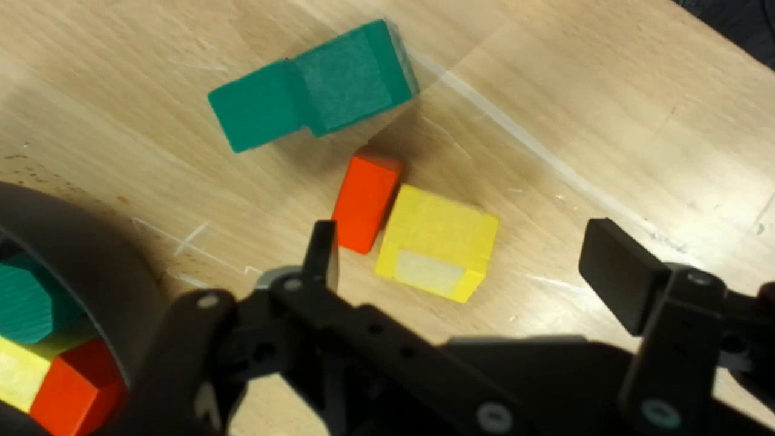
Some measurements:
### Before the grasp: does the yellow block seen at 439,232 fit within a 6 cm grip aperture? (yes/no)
yes

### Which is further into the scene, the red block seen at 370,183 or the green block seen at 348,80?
red block

